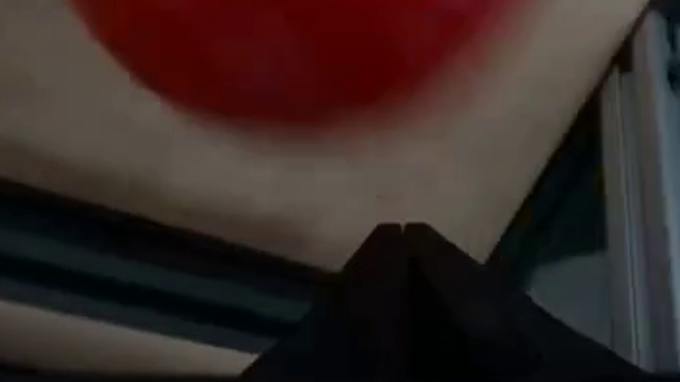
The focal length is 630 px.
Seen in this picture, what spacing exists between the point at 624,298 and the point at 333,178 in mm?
90

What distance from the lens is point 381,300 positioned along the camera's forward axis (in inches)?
2.96

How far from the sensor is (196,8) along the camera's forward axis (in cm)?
16.1

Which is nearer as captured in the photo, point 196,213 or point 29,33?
point 29,33

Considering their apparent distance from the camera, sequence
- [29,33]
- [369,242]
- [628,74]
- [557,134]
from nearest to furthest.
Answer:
[369,242], [29,33], [628,74], [557,134]

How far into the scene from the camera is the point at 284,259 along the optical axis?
0.662ft

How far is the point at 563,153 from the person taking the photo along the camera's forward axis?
213 mm

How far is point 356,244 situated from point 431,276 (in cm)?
12.9

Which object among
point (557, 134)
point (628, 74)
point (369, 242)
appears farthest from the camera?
point (557, 134)

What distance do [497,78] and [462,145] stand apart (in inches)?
0.98

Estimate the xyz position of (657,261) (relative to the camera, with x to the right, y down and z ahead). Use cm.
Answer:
(7.7, 1.7, 15.1)

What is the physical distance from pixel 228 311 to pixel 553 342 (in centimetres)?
13.2

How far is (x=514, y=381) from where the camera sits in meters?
0.059

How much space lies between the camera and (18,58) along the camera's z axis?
15.6cm

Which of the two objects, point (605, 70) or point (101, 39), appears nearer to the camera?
point (101, 39)

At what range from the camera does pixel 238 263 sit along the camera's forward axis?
0.183 meters

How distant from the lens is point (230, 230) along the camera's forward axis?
0.643 ft

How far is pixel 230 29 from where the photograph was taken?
16.6cm

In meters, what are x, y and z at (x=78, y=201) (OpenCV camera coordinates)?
(-0.070, 0.003, 0.169)

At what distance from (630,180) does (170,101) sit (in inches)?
5.00

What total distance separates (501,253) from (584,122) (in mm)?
55

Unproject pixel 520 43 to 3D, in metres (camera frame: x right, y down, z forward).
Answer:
(0.057, -0.046, 0.193)

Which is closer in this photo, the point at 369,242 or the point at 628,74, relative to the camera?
the point at 369,242
